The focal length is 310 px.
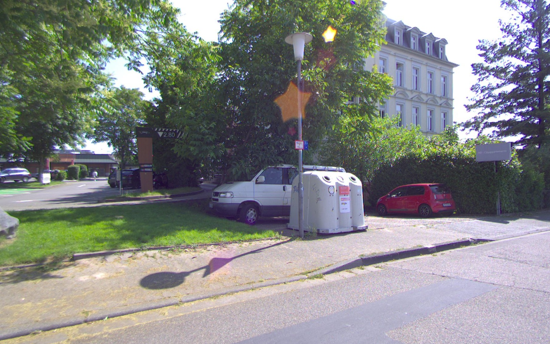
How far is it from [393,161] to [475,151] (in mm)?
4071

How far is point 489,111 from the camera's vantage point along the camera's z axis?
23724mm

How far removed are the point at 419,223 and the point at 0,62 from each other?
10903 mm

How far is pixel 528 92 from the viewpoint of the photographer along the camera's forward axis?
21999 millimetres

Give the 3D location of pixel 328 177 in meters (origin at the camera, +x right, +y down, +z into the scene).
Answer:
(1.36, 0.14, 7.94)

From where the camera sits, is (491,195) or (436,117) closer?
(491,195)

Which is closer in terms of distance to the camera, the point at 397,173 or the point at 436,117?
the point at 397,173

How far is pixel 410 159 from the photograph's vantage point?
16.4 meters

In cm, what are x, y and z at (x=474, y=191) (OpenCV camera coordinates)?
(876, 83, 1378)

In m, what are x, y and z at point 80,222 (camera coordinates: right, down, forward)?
(-4.02, 1.01, 6.36)

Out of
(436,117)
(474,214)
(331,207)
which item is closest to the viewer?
(331,207)

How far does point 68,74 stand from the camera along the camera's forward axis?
4.97m

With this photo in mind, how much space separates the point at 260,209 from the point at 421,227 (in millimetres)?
4594

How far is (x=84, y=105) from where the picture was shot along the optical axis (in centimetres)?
532

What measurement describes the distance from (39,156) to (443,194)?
34.3m

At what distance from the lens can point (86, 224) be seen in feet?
20.3

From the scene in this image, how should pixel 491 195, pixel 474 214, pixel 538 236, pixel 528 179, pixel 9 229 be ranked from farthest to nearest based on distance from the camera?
pixel 528 179, pixel 491 195, pixel 474 214, pixel 538 236, pixel 9 229

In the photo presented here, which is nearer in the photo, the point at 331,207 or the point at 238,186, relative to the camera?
the point at 331,207

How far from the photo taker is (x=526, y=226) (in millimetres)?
9959

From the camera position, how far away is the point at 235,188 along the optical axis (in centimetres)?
901

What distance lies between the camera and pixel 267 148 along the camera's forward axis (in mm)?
9896

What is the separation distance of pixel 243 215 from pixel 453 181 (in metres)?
10.6

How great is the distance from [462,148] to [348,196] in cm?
951
